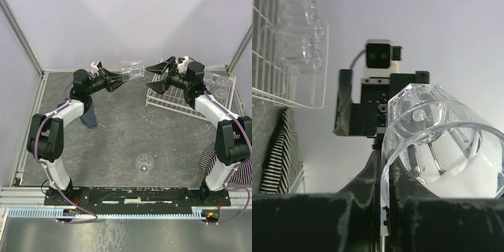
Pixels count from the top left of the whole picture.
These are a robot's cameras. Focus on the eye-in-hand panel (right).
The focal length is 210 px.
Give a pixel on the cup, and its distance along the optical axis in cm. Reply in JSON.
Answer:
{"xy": [448, 142], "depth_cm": 17.2}

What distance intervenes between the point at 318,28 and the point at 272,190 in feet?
1.463

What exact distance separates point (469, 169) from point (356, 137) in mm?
704

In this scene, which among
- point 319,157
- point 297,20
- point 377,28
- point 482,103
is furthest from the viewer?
point 319,157

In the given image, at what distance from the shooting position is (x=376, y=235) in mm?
61

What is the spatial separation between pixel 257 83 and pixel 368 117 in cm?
33.3

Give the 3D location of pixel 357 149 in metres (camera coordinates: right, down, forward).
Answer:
(-0.083, 0.098, 0.863)

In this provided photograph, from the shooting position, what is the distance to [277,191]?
567 mm

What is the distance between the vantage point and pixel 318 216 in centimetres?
3.2

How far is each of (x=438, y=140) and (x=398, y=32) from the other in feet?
2.066

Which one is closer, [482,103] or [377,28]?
[377,28]

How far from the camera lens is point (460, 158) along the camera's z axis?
168 millimetres

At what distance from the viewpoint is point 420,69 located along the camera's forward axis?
0.747 metres

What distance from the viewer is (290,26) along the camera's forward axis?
47.5cm

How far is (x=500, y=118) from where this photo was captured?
2.666 feet

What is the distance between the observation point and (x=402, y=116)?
14.6 cm

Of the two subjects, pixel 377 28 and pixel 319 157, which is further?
pixel 319 157

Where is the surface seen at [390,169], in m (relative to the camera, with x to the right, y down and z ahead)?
(0.006, 0.022, 0.104)
